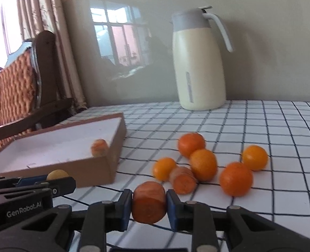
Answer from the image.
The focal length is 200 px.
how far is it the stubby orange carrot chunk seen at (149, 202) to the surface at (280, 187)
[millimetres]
169 mm
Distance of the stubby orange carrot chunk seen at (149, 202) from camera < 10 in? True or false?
true
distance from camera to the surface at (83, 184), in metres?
0.266 m
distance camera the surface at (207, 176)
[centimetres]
22.5 cm
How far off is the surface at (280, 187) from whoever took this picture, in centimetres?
19.3 cm
